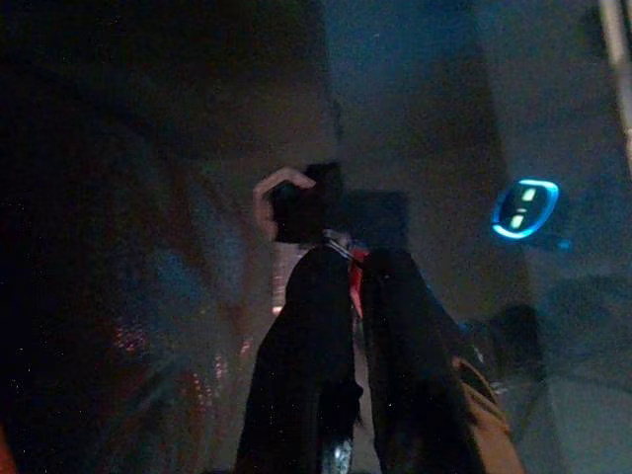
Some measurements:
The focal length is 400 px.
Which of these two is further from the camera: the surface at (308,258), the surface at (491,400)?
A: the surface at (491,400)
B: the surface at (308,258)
B

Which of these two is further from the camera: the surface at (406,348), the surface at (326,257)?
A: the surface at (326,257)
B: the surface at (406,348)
A

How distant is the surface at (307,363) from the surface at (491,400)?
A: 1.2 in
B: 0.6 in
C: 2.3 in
A

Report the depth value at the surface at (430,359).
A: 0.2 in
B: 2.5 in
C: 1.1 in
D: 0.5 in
B

